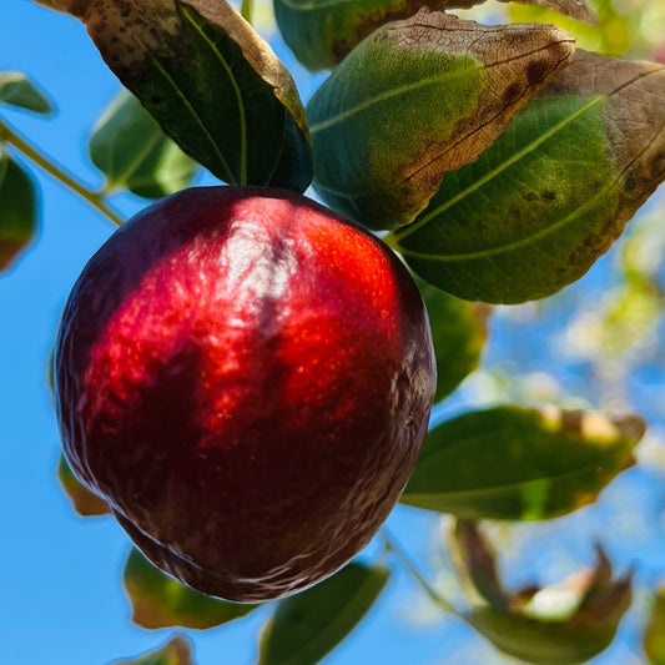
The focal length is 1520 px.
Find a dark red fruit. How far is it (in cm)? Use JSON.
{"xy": [246, 386], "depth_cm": 13.1}
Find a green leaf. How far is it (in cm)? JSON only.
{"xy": [422, 110], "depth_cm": 13.6}
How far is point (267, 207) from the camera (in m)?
0.138
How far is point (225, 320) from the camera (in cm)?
13.2
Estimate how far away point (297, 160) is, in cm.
15.2
